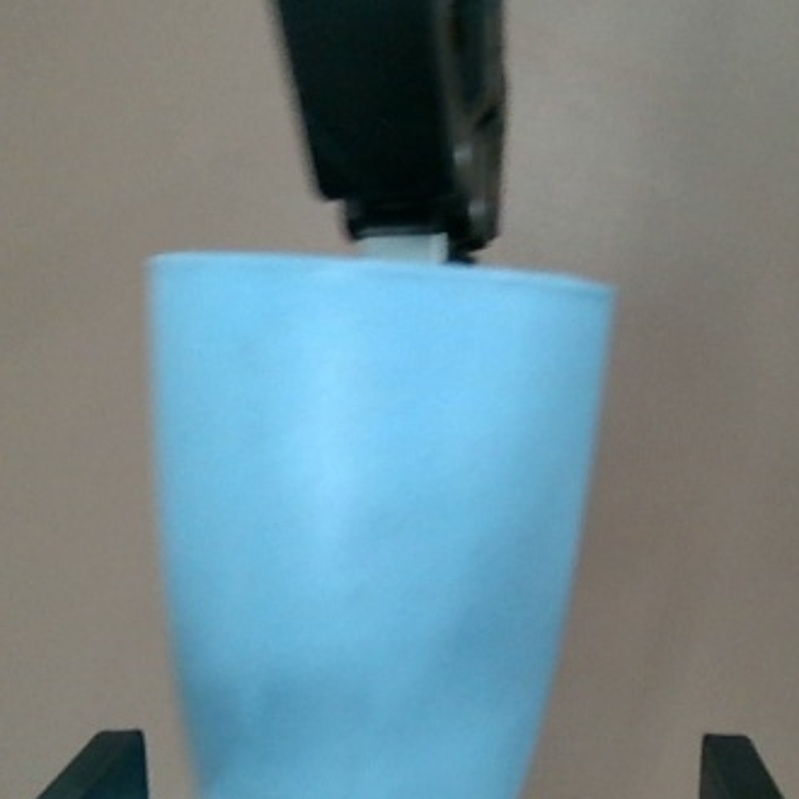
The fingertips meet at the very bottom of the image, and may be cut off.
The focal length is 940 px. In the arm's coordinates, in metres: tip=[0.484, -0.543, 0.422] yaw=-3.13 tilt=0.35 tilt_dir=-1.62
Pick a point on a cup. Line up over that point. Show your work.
Cup: at (366, 621)
Going straight down, the gripper lands at: (430, 775)
Gap right in the picture ≈ -0.011 m
Gap up in the picture ≈ 0.030 m
Picture right, in the arm's axes = (cos(yaw), sin(yaw)) = (cos(-3.13), sin(-3.13)) = (-1.000, -0.012)
Picture up, in the arm's axes = (-sin(yaw), cos(yaw)) = (0.012, -1.000)
Move = gap right × picture right + gap up × picture up = -0.011 × (-1.000, -0.012) + 0.030 × (0.012, -1.000) = (0.011, -0.030) m
New position = tip + move = (0.484, -0.543) + (0.011, -0.030) = (0.495, -0.573) m
Distance to move = √(0.011² + (-0.030)²) = 0.032 m
Lined up to begin with (within 0.02 m)? 0.032 ≥ 0.02, so no
